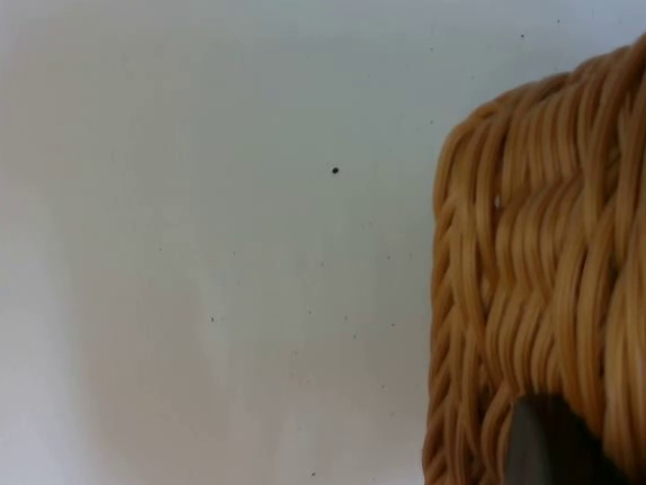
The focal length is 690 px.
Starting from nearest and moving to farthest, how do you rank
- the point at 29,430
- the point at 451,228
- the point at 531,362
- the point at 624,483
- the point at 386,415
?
the point at 624,483 < the point at 531,362 < the point at 451,228 < the point at 29,430 < the point at 386,415

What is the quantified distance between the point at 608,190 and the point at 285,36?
17.6 cm

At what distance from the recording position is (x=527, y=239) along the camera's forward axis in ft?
0.398

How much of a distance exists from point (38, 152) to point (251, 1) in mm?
92

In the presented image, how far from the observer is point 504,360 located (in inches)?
5.01

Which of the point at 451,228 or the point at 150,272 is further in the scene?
the point at 150,272

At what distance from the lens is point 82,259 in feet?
0.729

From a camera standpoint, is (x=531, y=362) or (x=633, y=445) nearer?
(x=633, y=445)

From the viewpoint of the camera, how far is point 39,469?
0.702 ft

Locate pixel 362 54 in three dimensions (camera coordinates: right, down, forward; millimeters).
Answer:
(16, -74, 271)

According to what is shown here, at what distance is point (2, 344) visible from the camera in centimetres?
21.1

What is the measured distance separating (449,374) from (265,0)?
0.163 meters

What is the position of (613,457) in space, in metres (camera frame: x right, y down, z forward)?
(0.040, 0.030, 0.095)

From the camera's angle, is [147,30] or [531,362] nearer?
[531,362]

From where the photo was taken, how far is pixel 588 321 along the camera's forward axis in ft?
0.335

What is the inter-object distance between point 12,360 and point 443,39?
0.203 metres

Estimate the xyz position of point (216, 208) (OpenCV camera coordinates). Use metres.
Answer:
(-0.037, -0.012, 0.241)

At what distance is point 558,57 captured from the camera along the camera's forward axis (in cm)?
31.7

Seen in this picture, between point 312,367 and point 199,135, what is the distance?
0.304 ft

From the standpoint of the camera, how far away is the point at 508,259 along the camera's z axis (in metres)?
0.129

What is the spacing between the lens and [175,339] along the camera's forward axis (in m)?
0.233

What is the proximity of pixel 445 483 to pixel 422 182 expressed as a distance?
0.145 meters

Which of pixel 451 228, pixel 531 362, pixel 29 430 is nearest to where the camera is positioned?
pixel 531 362
